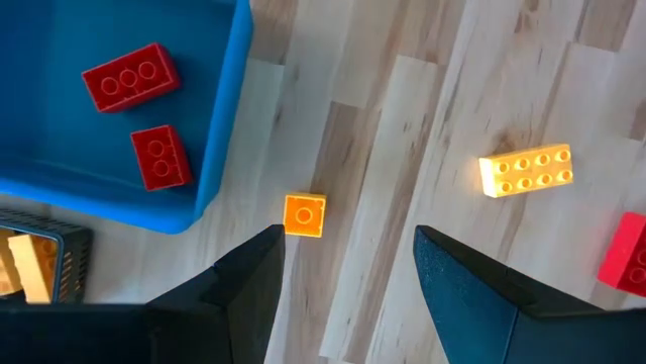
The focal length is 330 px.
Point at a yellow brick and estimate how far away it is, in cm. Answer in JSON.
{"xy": [530, 170], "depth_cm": 26.0}
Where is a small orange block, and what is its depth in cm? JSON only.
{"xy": [304, 217], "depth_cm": 27.0}
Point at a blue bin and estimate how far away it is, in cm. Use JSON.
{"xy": [68, 165], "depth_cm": 28.7}
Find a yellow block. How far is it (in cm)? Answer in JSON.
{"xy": [32, 248], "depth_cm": 26.4}
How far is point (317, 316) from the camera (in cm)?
30.3
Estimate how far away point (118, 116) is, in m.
0.28
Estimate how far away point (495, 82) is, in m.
0.27
